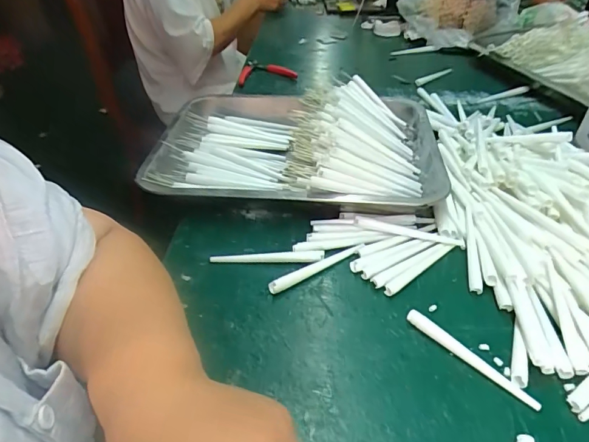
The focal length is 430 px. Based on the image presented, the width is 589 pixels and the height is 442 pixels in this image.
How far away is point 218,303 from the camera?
1.270 feet

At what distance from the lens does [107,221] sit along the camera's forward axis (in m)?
0.362

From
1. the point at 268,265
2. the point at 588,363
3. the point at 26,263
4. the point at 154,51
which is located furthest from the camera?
the point at 154,51

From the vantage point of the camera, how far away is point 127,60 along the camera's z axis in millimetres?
1248

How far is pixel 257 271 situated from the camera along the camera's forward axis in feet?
1.378

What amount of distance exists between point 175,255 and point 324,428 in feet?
0.741

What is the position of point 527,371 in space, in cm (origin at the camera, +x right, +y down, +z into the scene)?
(18.1, 11.6, 33.2)

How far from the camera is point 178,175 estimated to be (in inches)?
20.07

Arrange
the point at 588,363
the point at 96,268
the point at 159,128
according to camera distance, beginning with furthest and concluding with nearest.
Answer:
the point at 159,128 → the point at 588,363 → the point at 96,268

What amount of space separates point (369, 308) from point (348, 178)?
5.38 inches

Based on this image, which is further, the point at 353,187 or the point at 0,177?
the point at 353,187

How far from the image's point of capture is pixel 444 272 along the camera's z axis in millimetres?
424

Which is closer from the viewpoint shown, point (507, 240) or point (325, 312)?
point (325, 312)

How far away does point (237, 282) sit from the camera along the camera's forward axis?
1.343 feet

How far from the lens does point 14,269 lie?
0.245 meters

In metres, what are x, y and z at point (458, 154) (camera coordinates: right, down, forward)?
(0.217, -0.088, 0.567)

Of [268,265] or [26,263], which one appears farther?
[268,265]

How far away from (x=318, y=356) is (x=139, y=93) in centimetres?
119.8

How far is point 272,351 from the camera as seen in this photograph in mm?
350

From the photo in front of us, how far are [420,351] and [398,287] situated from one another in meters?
0.067

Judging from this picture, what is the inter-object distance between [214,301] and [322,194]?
0.153 metres

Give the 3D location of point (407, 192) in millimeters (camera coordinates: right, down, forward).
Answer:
(121, -31, 461)

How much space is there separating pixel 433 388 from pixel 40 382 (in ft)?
0.888
